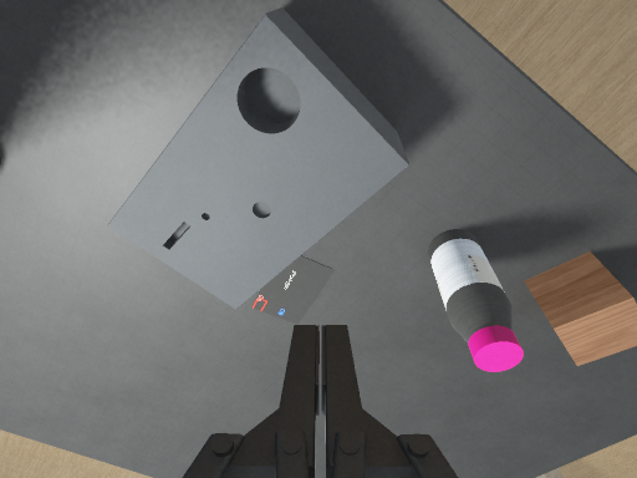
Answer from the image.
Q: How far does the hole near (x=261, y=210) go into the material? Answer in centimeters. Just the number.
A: 0.5
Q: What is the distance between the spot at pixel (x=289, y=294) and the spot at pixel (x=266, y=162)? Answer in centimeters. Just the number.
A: 17.9
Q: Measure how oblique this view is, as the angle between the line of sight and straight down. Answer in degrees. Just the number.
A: 34
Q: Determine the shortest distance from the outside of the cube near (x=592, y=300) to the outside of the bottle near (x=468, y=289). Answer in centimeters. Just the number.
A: 6.0
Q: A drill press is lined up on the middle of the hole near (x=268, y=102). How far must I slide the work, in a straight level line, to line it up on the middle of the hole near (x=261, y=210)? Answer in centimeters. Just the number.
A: 7.1
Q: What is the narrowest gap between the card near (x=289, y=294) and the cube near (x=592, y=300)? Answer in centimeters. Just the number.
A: 18.0
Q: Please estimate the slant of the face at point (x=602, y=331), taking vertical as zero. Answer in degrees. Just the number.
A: 90
